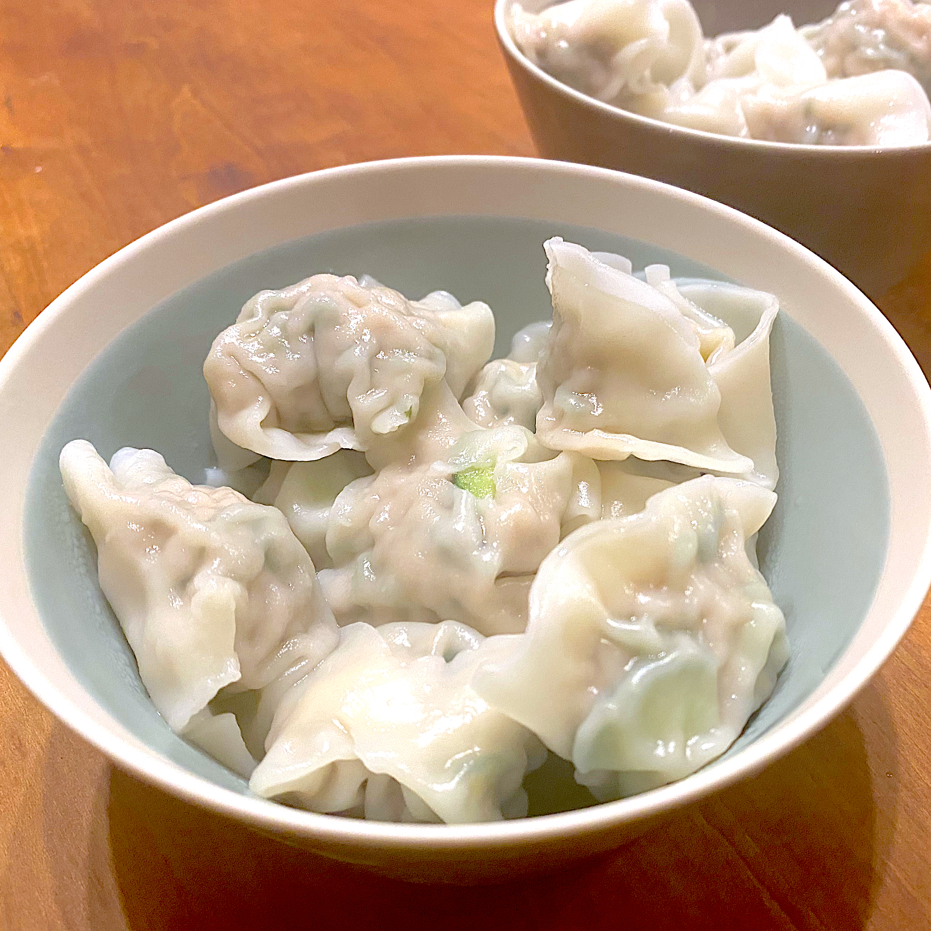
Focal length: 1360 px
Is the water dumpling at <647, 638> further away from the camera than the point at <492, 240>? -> no
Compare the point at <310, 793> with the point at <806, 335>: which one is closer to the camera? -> the point at <310, 793>
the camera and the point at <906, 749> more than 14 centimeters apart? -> yes
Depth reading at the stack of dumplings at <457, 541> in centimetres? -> 22.5 centimeters
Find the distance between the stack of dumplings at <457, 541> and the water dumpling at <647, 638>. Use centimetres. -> 3.8 centimeters
